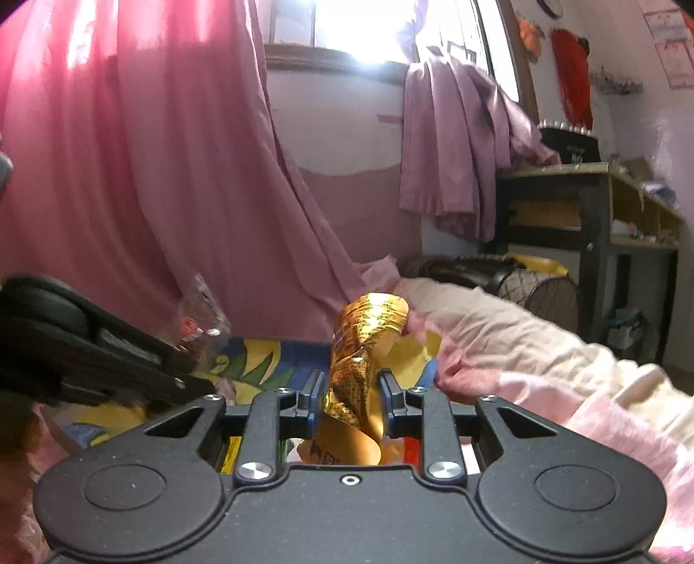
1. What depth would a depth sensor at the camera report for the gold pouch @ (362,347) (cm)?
13.6
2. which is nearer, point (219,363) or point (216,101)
point (219,363)
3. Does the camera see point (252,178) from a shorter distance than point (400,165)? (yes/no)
yes
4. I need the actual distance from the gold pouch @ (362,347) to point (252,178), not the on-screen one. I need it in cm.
45.7
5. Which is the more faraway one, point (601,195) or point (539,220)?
point (539,220)
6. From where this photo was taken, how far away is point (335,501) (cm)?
4.9
